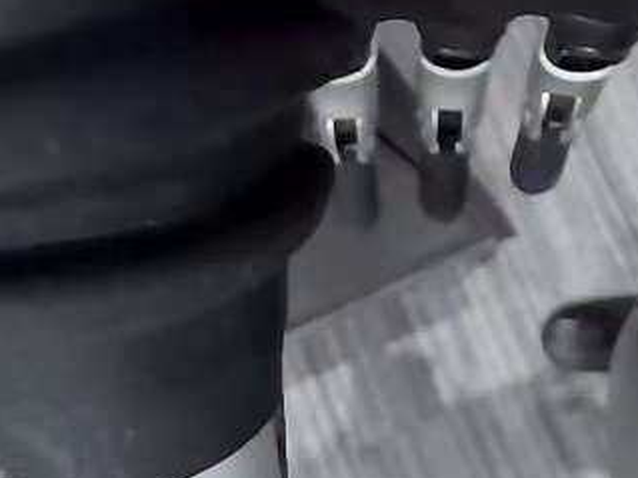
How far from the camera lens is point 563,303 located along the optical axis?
0.55 meters

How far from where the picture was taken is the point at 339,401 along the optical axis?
650mm

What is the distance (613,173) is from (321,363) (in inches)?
14.30

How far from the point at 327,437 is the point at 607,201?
0.38 metres

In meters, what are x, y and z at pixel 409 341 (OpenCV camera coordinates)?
(0.094, 0.106, 0.619)

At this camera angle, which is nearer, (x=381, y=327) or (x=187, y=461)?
(x=187, y=461)

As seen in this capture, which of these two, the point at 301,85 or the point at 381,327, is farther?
the point at 381,327

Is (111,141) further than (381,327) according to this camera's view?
No

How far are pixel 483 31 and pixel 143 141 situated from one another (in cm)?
6.7

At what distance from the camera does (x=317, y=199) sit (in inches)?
2.46

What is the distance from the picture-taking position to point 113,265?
52 mm

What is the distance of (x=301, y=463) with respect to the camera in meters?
0.67

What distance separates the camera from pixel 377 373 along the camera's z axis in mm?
633

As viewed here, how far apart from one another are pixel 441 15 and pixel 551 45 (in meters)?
0.04

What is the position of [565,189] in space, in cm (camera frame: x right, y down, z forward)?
(24.0, -5.0, 55.9)

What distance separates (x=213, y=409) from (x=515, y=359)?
553 mm

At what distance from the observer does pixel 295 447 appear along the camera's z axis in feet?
2.20

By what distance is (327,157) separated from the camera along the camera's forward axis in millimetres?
66

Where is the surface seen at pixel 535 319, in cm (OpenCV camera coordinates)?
(21.0, 7.7, 56.1)

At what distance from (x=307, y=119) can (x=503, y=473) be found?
58.3 centimetres

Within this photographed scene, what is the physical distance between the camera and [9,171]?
1.94 inches
